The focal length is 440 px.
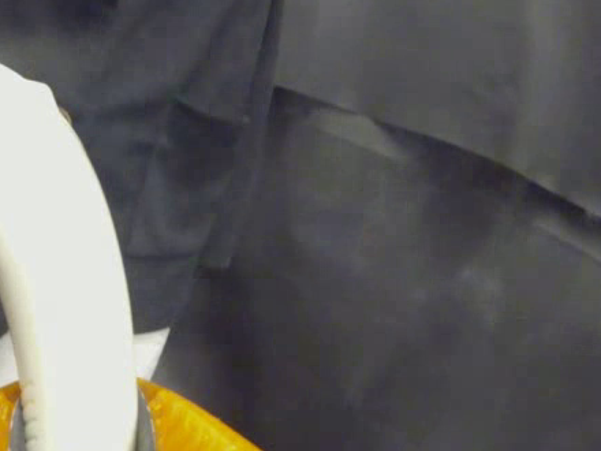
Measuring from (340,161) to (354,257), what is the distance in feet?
0.35

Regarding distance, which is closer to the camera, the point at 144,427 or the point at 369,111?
the point at 144,427

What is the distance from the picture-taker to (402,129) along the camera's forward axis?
411 mm

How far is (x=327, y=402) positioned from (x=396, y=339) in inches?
4.30

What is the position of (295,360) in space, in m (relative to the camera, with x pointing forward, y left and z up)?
(0.464, -0.005, -0.164)

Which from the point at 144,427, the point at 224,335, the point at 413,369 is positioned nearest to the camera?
the point at 144,427

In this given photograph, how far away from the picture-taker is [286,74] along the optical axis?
0.46 metres

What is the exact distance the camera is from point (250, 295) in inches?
19.37

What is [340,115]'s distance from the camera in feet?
1.44

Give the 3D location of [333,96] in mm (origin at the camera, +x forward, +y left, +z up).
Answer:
(441, -44, 147)

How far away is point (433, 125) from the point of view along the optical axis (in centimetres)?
39.6

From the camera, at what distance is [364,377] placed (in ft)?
1.40

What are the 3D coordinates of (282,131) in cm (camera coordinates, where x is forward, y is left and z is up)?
(46.8, 1.6, 11.3)

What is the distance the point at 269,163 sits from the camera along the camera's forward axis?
1.560ft

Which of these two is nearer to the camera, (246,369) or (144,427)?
(144,427)

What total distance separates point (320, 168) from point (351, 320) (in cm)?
17.4

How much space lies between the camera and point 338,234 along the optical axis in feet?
1.46

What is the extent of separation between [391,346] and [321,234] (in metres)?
0.15

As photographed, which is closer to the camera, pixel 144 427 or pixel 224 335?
pixel 144 427

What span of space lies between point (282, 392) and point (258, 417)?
5.1cm

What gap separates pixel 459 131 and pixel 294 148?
181 mm

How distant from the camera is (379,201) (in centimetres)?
42.5

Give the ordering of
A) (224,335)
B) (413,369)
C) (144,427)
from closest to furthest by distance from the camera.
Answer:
(144,427), (413,369), (224,335)
